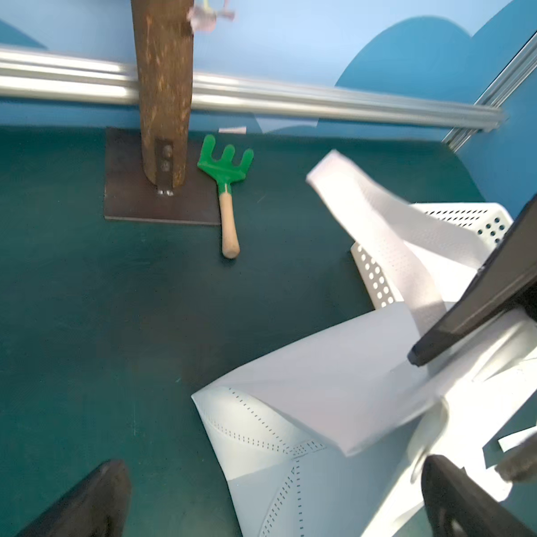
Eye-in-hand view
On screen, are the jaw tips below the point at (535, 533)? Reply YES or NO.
NO.
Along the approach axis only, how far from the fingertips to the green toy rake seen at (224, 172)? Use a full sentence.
The along-axis distance from the fingertips to the green toy rake seen at (224, 172) works out to 37.0 centimeters.
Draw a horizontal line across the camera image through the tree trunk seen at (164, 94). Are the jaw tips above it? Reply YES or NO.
NO.
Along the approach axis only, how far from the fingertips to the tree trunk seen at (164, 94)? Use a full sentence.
The along-axis distance from the fingertips to the tree trunk seen at (164, 94) works out to 26.5 centimeters.
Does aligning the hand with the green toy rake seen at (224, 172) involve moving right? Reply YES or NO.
NO
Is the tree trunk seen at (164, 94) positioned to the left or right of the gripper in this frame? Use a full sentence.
To reach the tree trunk seen at (164, 94), the hand has to go left.
